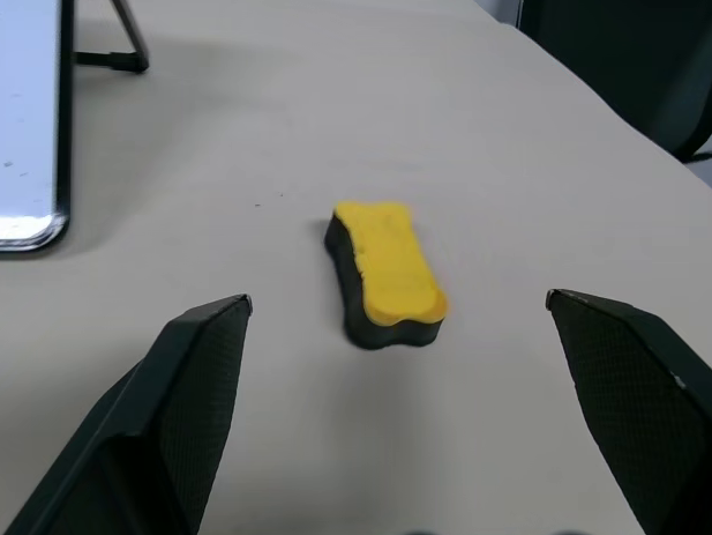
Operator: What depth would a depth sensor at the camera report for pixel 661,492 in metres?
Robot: It's about 0.067 meters away.
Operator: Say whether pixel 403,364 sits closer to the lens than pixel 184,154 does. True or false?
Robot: True
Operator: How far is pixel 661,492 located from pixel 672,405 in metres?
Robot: Approximately 0.014 meters.
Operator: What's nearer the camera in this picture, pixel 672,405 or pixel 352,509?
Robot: Pixel 672,405 is nearer the lens.
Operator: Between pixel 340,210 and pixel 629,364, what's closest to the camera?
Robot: It's pixel 629,364.
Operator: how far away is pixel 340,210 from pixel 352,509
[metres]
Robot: roughly 0.115 meters
